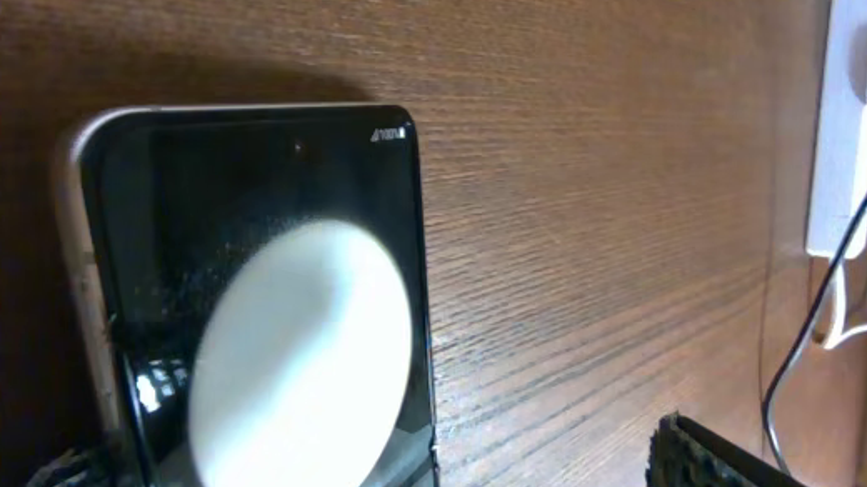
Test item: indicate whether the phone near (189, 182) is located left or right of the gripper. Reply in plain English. In the photo, the phone near (189, 182) is found to the left of the gripper.
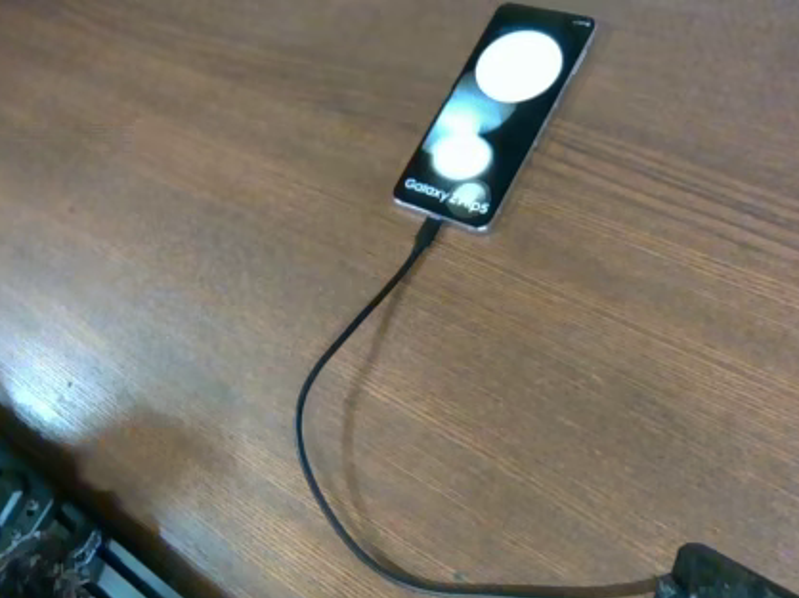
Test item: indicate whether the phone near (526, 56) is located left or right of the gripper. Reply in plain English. In the photo, the phone near (526, 56) is found to the right of the gripper.
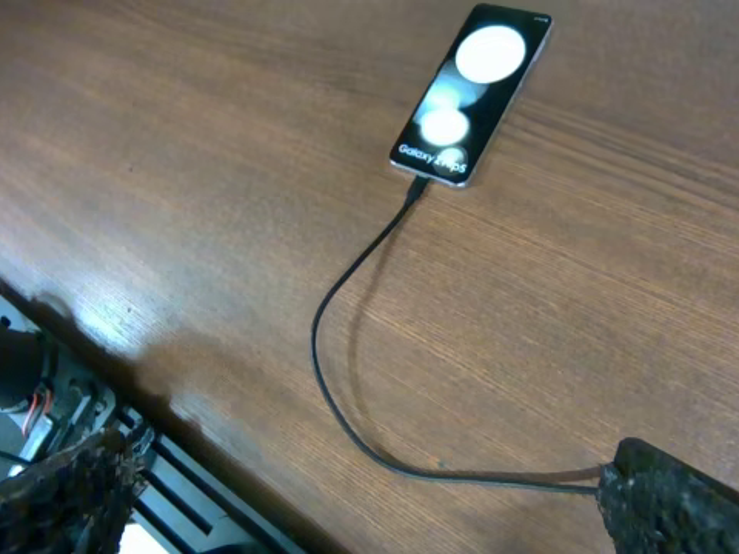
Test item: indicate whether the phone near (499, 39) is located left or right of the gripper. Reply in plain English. In the photo, the phone near (499, 39) is found to the right of the gripper.
